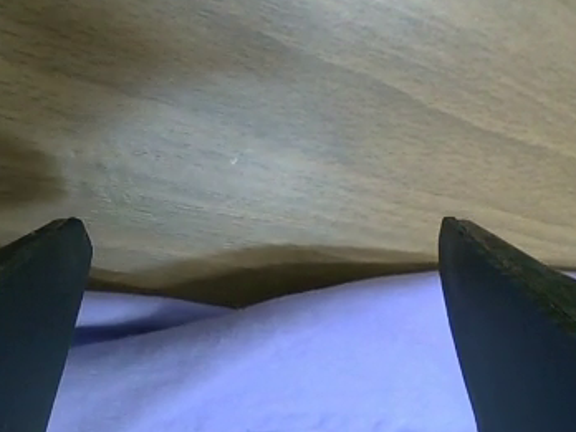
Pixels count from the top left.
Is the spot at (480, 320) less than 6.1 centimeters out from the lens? Nope
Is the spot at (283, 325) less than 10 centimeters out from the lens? Nope
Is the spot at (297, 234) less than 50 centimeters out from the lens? Yep
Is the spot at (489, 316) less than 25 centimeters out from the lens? Yep
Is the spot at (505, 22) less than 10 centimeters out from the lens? Nope
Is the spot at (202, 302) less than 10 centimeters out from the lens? Nope
